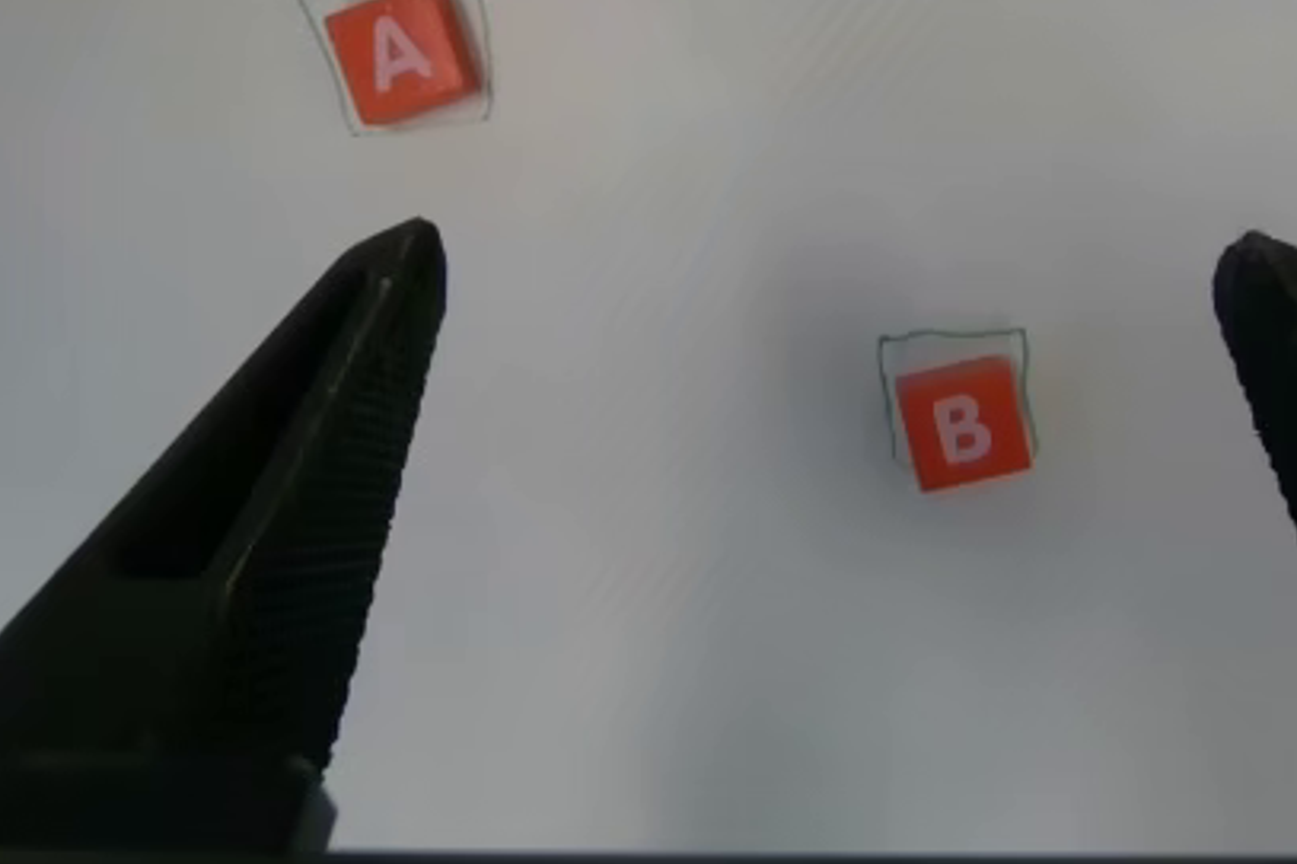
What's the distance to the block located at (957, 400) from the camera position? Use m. 0.268 metres.
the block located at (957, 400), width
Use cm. 3.1 centimetres.
